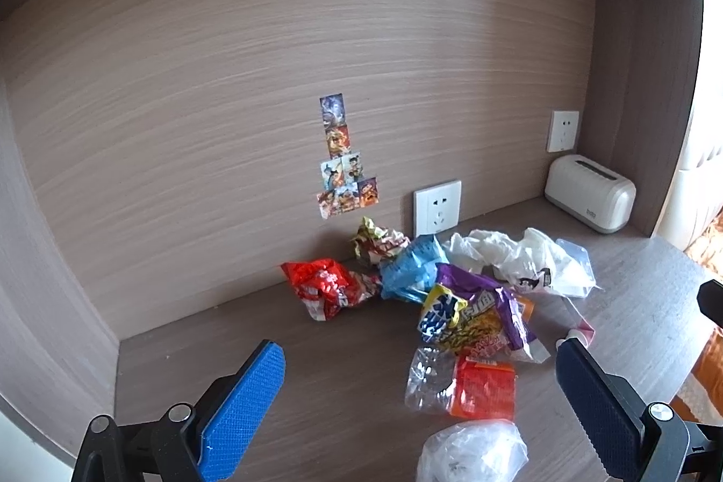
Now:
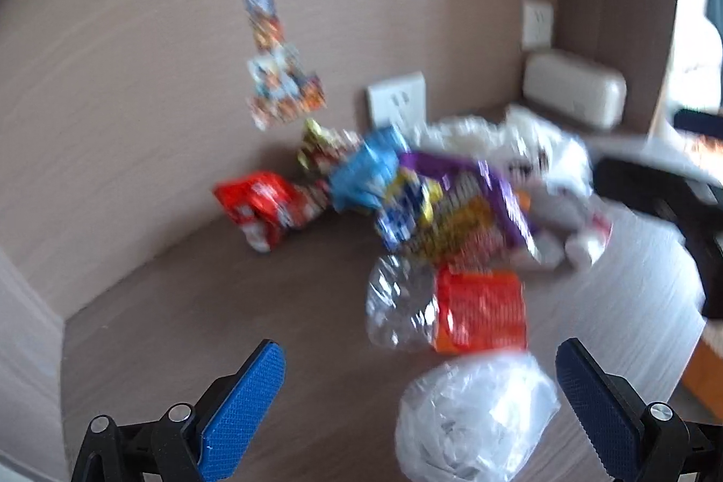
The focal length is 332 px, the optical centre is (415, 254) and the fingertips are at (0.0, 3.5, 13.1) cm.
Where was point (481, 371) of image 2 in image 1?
[479, 432]
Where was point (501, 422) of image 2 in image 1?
[488, 465]
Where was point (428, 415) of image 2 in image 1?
[441, 456]
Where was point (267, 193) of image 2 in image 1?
[330, 278]
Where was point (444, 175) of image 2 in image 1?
[470, 292]
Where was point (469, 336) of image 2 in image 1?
[474, 407]
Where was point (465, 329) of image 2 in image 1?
[472, 403]
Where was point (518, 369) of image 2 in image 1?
[504, 433]
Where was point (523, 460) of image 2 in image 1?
out of view
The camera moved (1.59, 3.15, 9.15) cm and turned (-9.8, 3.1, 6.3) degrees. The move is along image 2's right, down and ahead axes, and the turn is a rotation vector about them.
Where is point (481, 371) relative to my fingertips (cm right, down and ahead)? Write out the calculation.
Match in image 1: (479, 432)
Lens distortion: too large to triangulate
Depth ≈ 16.4 cm
Right of the camera ≈ 3.4 cm
Down from the camera ≈ 6.2 cm
Offset = (right, down, depth) − fingertips = (3.4, 6.2, 16.4) − (0.0, 3.5, 13.1) = (3.4, 2.7, 3.3) cm
If I closed now, would that point be between the fingertips? no
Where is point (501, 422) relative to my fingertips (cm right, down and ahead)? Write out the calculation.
Match in image 1: (488, 465)
Lens distortion: too large to triangulate
Depth ≈ 14.6 cm
Right of the camera ≈ 4.2 cm
Down from the camera ≈ 8.4 cm
Offset = (right, down, depth) − fingertips = (4.2, 8.4, 14.6) − (0.0, 3.5, 13.1) = (4.2, 4.9, 1.5) cm
If I closed now, would that point be between the fingertips? no
